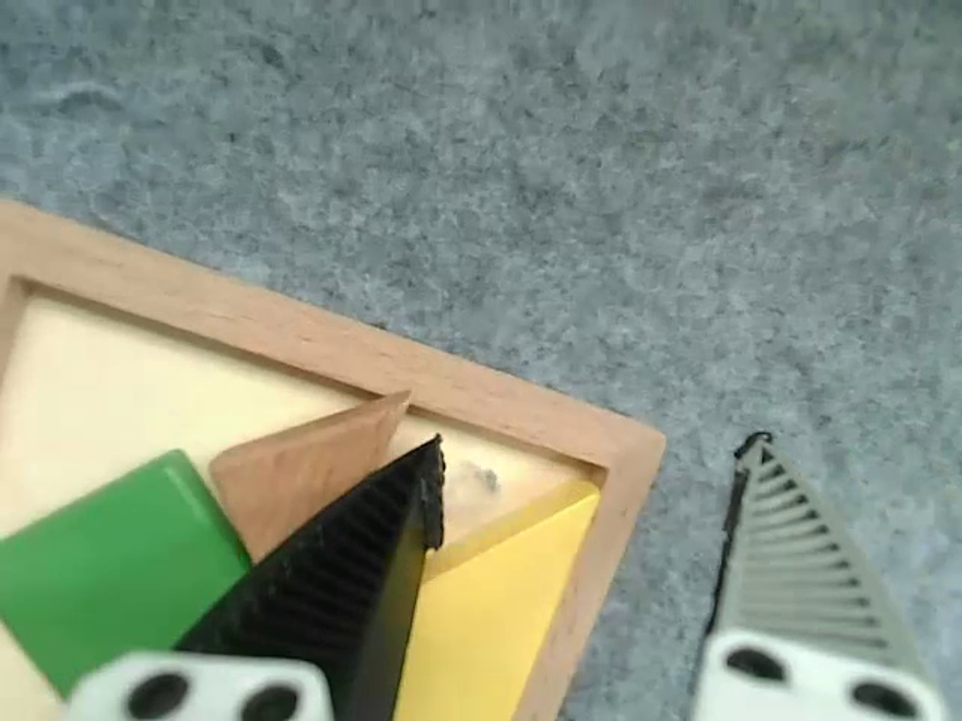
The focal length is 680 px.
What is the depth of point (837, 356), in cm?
14.5
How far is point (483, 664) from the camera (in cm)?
12.6
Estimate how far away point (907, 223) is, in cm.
14.3
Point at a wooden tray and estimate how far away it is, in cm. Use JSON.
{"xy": [451, 394], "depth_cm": 11.7}
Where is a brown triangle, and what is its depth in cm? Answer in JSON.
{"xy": [293, 467], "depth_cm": 11.1}
